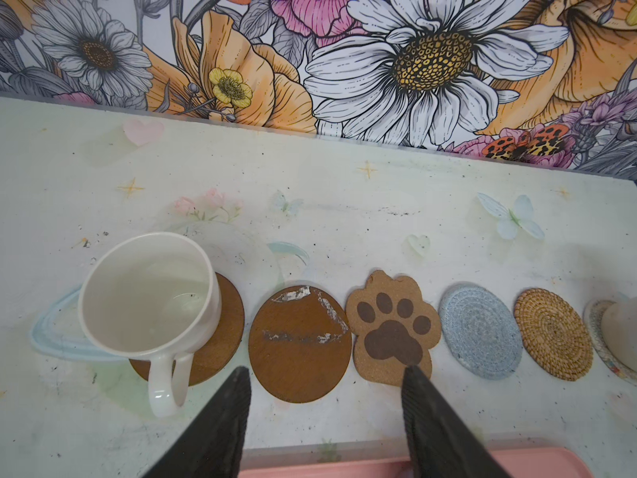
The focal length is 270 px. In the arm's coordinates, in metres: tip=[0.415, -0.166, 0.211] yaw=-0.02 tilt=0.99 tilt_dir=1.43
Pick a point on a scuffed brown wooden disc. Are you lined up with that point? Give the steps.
Scuffed brown wooden disc: pixel (300, 343)
Where the gripper would land if lowered straight down: (294, 388)
Gap right in the picture ≈ 0.003 m
Gap up in the picture ≈ 0.038 m
Picture right, in the arm's axes = (cos(yaw), sin(yaw)) = (cos(-0.02), sin(-0.02)) = (1.000, -0.020)
Picture up, in the arm's axes = (-sin(yaw), cos(yaw)) = (0.020, 1.000)
Move = gap right × picture right + gap up × picture up = 0.003 × (1.000, -0.020) + 0.038 × (0.020, 1.000) = (0.004, 0.038) m
Target = tip + move = (0.415, -0.166) + (0.004, 0.038) = (0.419, -0.128) m
Length of the move = √(0.004² + 0.038²) = 0.038 m
Lined up (within 0.02 m)? 0.038 ≥ 0.02, so no
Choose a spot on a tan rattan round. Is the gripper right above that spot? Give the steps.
Tan rattan round: pixel (553, 332)
Where the gripper would land if lowered straight down: (294, 388)
Gap right in the picture ≈ 0.334 m
Gap up in the picture ≈ 0.060 m
Picture right, in the arm's axes = (cos(yaw), sin(yaw)) = (cos(-0.02), sin(-0.02)) = (1.000, -0.020)
Picture up, in the arm's axes = (-sin(yaw), cos(yaw)) = (0.020, 1.000)
Move = gap right × picture right + gap up × picture up = 0.334 × (1.000, -0.020) + 0.060 × (0.020, 1.000) = (0.335, 0.053) m
Target = tip + move = (0.415, -0.166) + (0.335, 0.053) = (0.750, -0.113) m
Length of the move = √(0.335² + 0.053²) = 0.339 m
Lined up (within 0.02 m)? 0.339 ≥ 0.02, so no
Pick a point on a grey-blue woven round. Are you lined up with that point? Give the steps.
Grey-blue woven round: pixel (481, 331)
Where the gripper would land if lowered straight down: (294, 388)
Gap right in the picture ≈ 0.225 m
Gap up in the picture ≈ 0.058 m
Picture right, in the arm's axes = (cos(yaw), sin(yaw)) = (cos(-0.02), sin(-0.02)) = (1.000, -0.020)
Picture up, in the arm's axes = (-sin(yaw), cos(yaw)) = (0.020, 1.000)
Move = gap right × picture right + gap up × picture up = 0.225 × (1.000, -0.020) + 0.058 × (0.020, 1.000) = (0.226, 0.054) m
Target = tip + move = (0.415, -0.166) + (0.226, 0.054) = (0.641, -0.112) m
Length of the move = √(0.226² + 0.054²) = 0.232 m
Lined up (within 0.02 m)? 0.232 ≥ 0.02, so no
